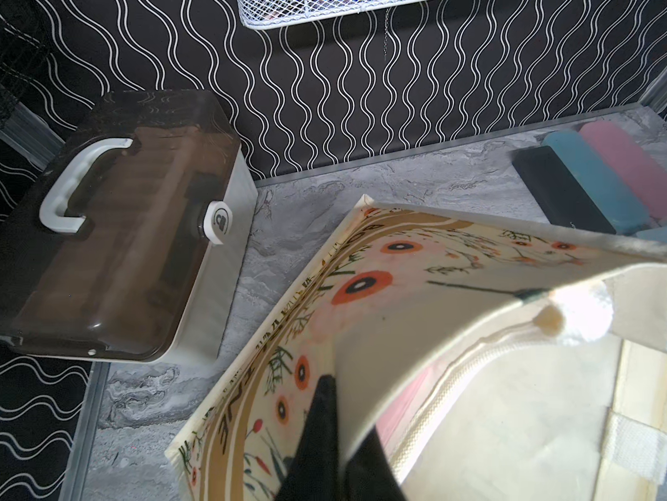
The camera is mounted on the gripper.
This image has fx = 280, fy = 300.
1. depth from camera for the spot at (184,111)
37.0cm
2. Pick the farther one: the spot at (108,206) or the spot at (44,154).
the spot at (44,154)
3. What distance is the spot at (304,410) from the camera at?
11.5cm
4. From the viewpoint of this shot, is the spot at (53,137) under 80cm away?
yes
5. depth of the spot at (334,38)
41.3cm
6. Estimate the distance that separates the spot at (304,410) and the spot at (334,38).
47.0cm
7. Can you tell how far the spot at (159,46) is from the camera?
39.4cm
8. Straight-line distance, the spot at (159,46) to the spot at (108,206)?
24.0cm
